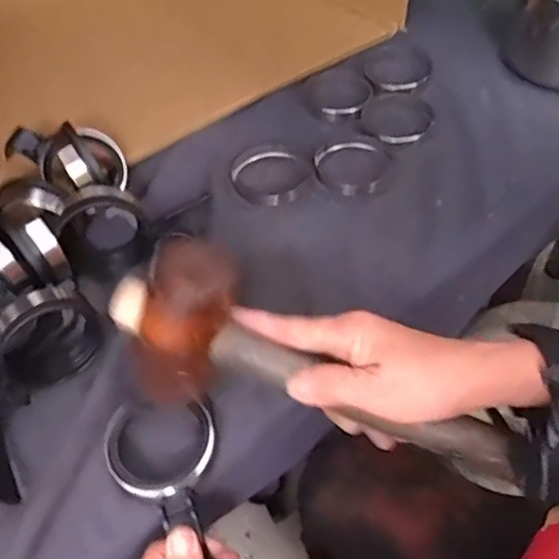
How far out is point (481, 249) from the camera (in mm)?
515

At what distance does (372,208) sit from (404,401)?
0.229 meters

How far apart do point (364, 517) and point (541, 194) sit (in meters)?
0.340

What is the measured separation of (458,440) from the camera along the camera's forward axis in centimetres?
35.1

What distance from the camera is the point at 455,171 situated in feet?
1.787

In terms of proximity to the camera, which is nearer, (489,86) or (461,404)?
(461,404)

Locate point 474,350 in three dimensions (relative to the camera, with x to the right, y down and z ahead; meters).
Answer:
(0.109, 0.040, 0.330)

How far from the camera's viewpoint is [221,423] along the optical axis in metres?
0.413

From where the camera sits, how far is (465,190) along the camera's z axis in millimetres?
531

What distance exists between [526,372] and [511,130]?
33.3cm

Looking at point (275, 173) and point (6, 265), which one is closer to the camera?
point (6, 265)

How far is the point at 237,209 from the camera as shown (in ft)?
1.698

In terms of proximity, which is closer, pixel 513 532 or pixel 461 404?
pixel 461 404

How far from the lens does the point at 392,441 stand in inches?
14.45

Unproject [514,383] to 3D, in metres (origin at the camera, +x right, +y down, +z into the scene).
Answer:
(0.128, 0.057, 0.324)

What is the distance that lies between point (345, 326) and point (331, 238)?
0.164 meters

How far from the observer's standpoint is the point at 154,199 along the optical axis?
53.1cm

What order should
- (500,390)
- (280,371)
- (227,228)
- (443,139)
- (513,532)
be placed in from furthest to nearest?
(443,139) → (227,228) → (513,532) → (280,371) → (500,390)

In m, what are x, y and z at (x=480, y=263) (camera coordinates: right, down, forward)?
(0.173, -0.014, 0.511)

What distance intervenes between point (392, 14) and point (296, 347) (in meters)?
0.465

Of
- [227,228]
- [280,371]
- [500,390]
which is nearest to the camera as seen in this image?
[500,390]

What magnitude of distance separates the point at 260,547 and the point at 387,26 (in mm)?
681

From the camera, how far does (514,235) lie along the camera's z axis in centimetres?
53.3
